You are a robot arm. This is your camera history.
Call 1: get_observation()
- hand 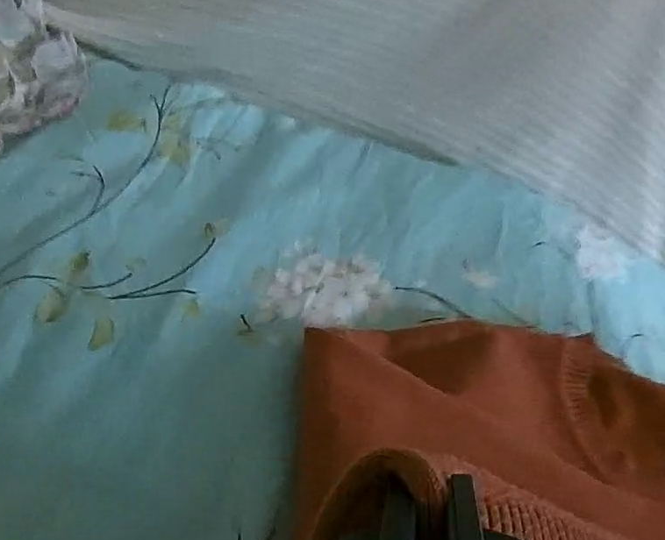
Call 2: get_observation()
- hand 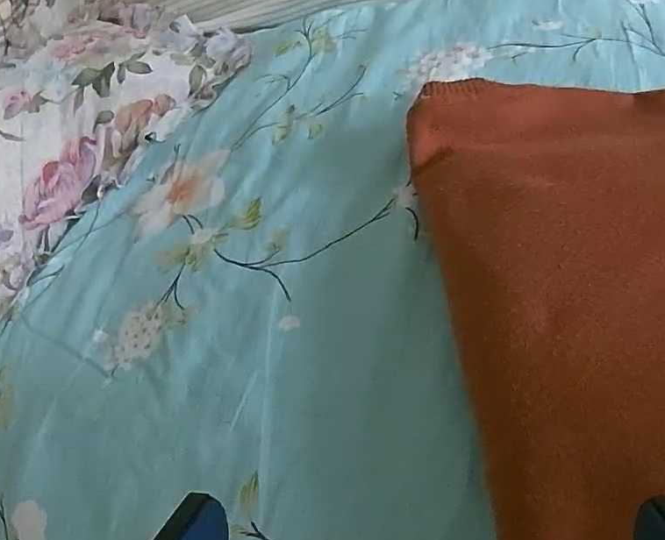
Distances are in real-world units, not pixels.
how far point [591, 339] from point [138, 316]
My estimate is 27.8 cm.
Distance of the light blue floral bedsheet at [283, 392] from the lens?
Roughly 26.1 cm.
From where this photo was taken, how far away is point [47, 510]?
25.4 cm.
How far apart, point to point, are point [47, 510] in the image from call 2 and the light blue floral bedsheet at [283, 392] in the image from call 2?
15.7 cm or so.
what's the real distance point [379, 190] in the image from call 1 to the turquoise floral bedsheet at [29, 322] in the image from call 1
~24.0 cm
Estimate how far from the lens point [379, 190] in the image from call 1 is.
It's about 37.3 cm away.
